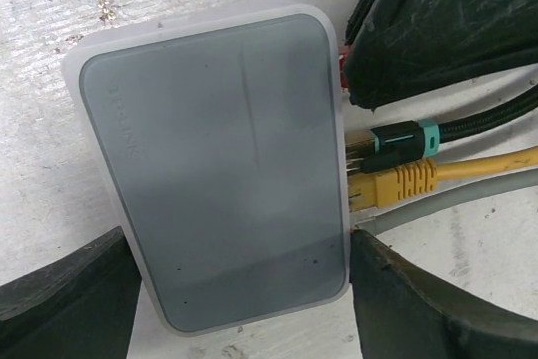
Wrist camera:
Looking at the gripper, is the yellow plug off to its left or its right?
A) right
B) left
A) right
